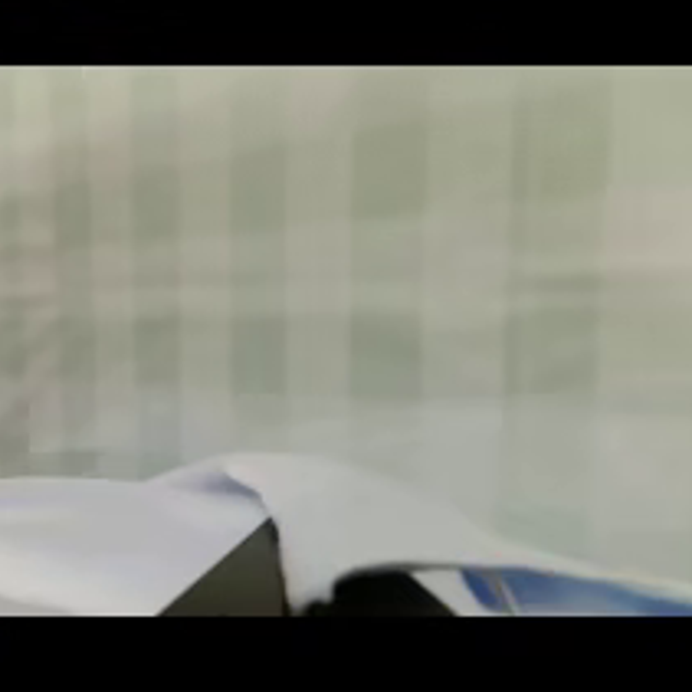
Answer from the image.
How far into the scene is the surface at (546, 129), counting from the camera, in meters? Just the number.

0.308

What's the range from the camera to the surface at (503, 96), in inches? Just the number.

12.4

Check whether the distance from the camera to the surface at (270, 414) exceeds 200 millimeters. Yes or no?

Yes.

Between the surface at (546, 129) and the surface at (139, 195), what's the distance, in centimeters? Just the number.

23.3

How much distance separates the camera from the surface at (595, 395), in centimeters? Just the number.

30.2

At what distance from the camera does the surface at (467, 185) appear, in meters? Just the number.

0.328

